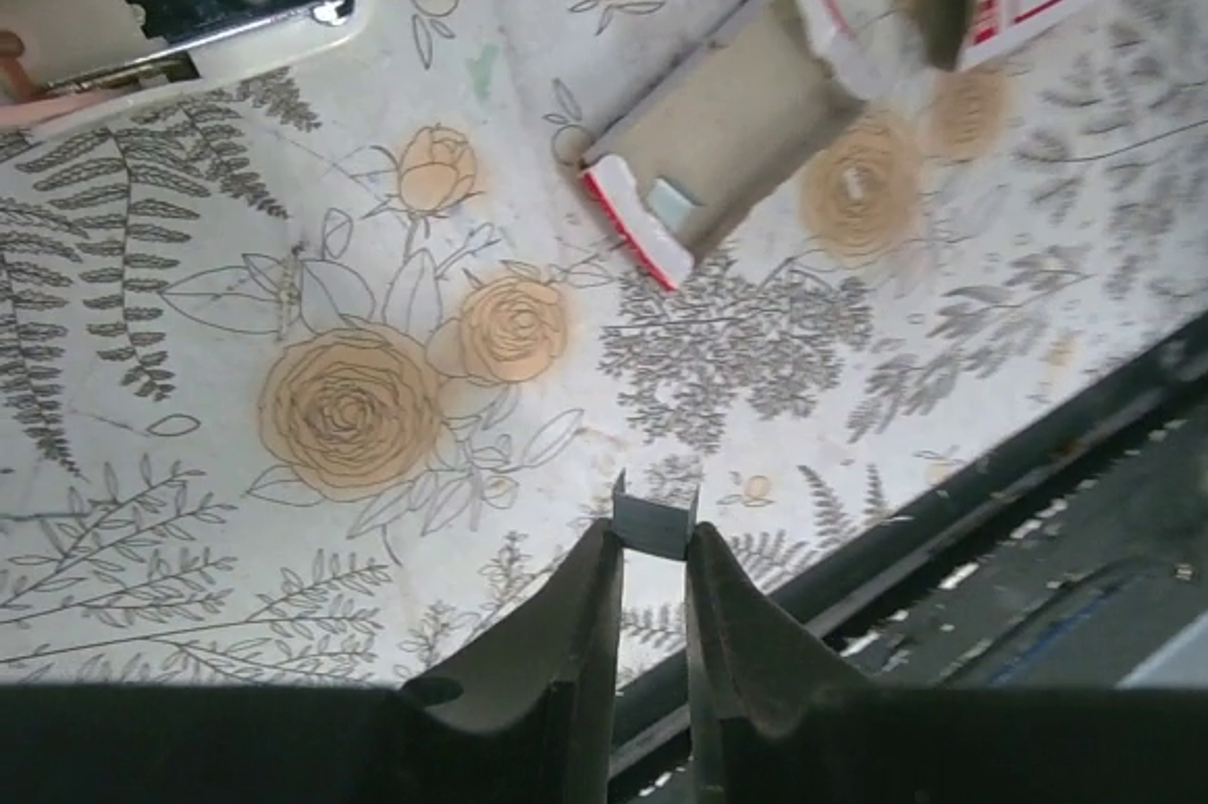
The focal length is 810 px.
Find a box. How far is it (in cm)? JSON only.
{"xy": [778, 82], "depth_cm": 20.1}
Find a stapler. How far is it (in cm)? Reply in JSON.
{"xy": [136, 17], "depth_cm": 13.4}
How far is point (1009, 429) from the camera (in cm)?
28.5
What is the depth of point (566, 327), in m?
0.200
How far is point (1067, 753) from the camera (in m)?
0.032
